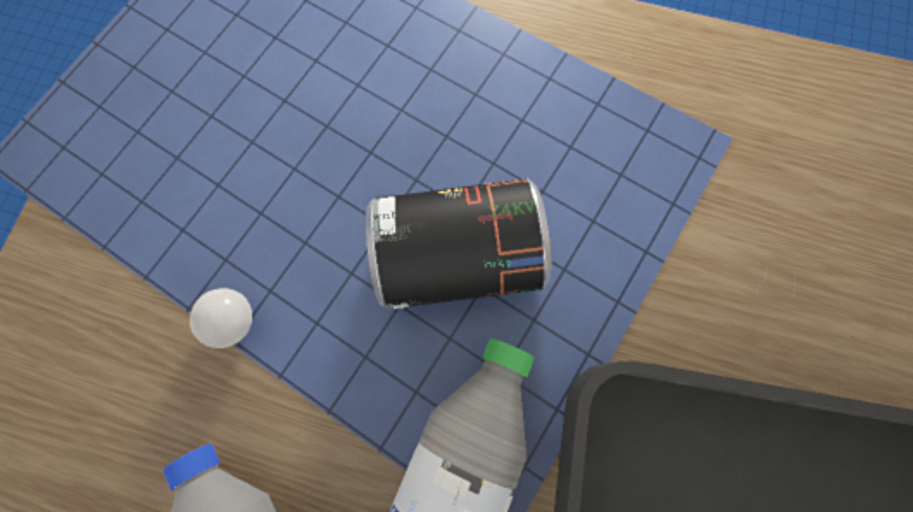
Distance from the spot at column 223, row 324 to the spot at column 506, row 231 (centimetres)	19.3 cm
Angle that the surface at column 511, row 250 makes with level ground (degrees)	26°
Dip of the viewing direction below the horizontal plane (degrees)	78°
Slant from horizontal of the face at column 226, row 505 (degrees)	53°
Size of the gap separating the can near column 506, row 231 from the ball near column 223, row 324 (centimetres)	9.1 cm
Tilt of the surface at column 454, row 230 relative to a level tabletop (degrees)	0°
